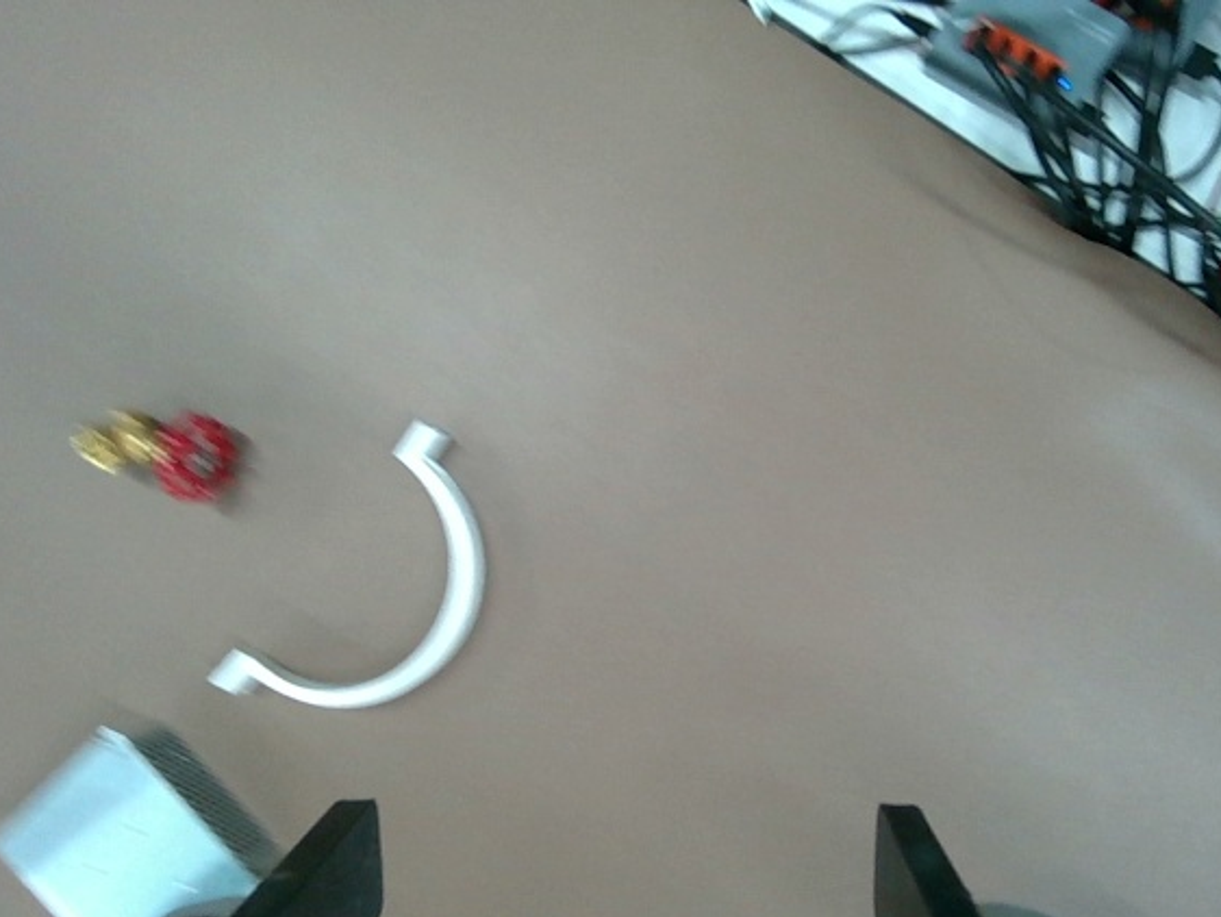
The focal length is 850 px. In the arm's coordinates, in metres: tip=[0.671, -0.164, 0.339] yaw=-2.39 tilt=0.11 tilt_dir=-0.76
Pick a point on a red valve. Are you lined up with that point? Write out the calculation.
Red valve: pixel (170, 448)
Spot straight below the gripper: (669, 646)
Offset right in the picture ≈ -0.276 m
Offset up in the picture ≈ 0.118 m
Picture right, in the arm's axes = (cos(yaw), sin(yaw)) = (cos(-2.39), sin(-2.39)) = (-0.731, -0.683)
Picture up, in the arm's axes = (-sin(yaw), cos(yaw)) = (0.683, -0.731)
Move = offset right × picture right + offset up × picture up = -0.276 × (-0.731, -0.683) + 0.118 × (0.683, -0.731) = (0.282, 0.102) m
Goal = tip + move = (0.671, -0.164) + (0.282, 0.102) = (0.953, -0.062) m
Length of the move = √(0.282² + 0.102²) = 0.300 m
Lined up (within 0.02 m)? 0.300 ≥ 0.02, so no
